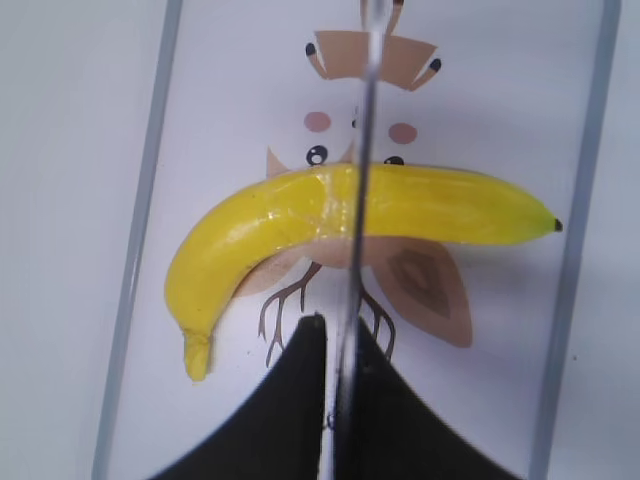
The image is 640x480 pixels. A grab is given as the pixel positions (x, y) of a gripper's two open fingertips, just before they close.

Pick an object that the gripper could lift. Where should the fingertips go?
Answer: [[292, 151], [346, 269]]

